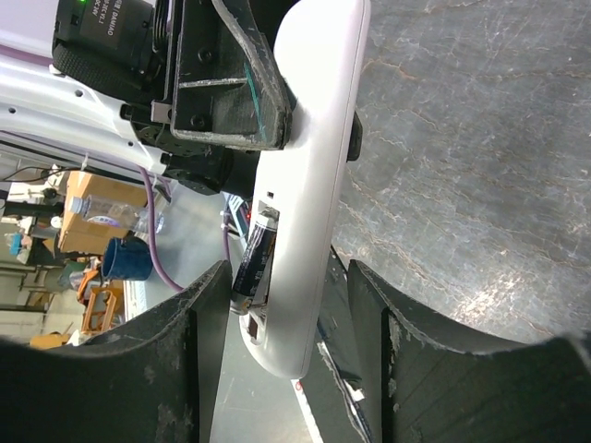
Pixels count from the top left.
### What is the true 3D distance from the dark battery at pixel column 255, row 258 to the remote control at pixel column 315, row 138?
5.4 cm

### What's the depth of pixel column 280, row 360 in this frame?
13.7 cm

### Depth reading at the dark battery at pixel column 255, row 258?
14.3 cm

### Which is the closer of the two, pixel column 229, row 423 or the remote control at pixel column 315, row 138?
the remote control at pixel column 315, row 138

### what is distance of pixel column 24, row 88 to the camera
28.6 cm

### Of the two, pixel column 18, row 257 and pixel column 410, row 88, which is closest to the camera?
pixel column 410, row 88

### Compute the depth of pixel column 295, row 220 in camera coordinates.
12.3 cm

